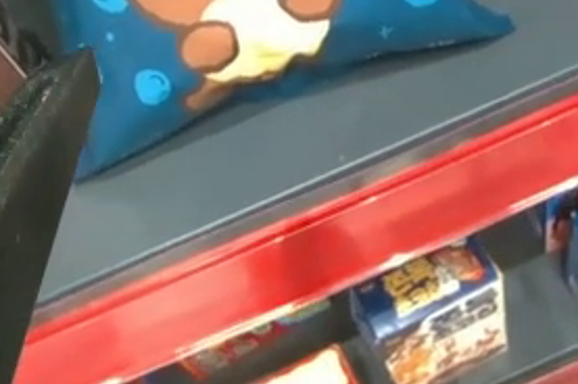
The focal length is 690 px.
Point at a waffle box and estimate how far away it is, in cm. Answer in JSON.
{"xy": [426, 309], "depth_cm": 51.1}
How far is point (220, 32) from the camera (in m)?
0.26
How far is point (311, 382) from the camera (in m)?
0.57
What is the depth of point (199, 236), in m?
0.28
